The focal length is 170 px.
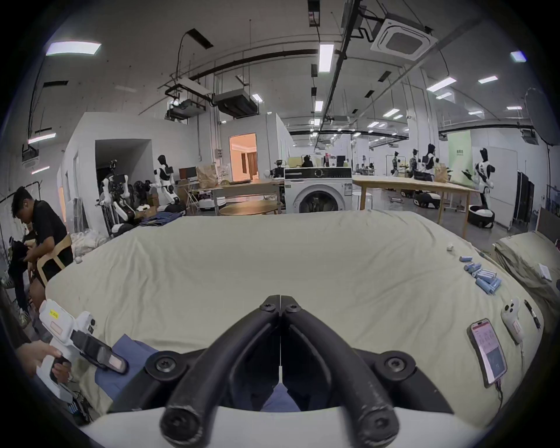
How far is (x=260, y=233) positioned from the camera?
73.5cm

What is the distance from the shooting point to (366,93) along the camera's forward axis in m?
6.019

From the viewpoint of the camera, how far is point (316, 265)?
17.89 inches

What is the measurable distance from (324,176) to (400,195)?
444.4cm

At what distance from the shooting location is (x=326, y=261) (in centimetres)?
47.0

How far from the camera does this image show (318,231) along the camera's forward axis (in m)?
0.695

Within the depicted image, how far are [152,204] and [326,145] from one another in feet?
24.561

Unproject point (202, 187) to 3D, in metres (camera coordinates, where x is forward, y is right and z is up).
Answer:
(1.575, -0.805, 0.383)

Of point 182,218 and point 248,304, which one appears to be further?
point 182,218

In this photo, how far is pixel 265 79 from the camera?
5.376 meters

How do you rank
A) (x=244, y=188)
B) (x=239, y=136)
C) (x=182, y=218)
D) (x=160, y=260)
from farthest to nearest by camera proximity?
(x=239, y=136)
(x=244, y=188)
(x=182, y=218)
(x=160, y=260)

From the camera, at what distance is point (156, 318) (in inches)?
10.33

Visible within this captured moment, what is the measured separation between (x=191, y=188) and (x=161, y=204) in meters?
1.126

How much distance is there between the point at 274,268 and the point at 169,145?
590.3 cm

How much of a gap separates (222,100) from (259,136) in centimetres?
203.0

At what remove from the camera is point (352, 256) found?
47.5cm

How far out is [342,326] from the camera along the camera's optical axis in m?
0.251

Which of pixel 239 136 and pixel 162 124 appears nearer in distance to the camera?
pixel 162 124

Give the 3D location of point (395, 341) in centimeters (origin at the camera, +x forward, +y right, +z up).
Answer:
(19.1, 19.9, -20.1)

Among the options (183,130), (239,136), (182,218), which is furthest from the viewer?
(239,136)

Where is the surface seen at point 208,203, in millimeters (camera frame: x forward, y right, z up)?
(3776, -1730, 508)

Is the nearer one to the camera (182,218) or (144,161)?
(182,218)

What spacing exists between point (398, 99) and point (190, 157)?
8.527 metres
